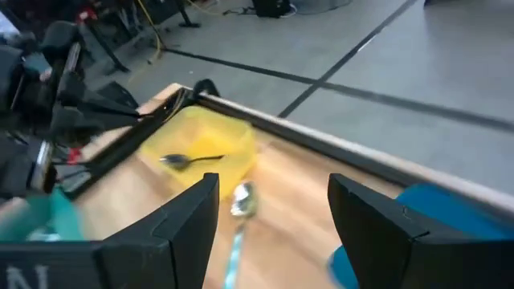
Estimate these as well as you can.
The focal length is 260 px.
Input: What lateral offset do the fingertips have to make up to be aligned with the black spoon @ (x=179, y=161)? [inches]
Output: 5.9 to the left
Input: fingertips—the blue-patterned handle @ (x=230, y=275) distance? [inches] Just the number.
Output: 9.8
Input: Suppose you drive the end effector forward by 20 inches. Would you still come up short of the black spoon @ (x=179, y=161)? (Y/N)
Output: N.
